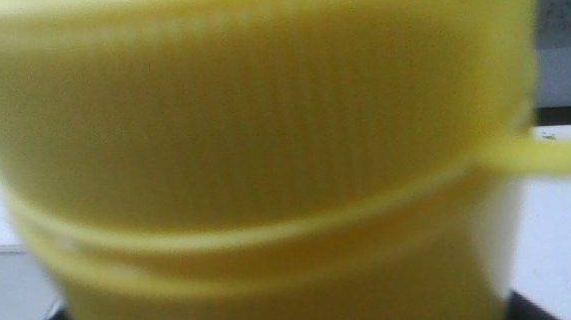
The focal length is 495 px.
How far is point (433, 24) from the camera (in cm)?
20.2
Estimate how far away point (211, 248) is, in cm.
21.6
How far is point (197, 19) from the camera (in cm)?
20.1
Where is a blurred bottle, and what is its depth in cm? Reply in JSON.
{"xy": [265, 144], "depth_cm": 19.6}
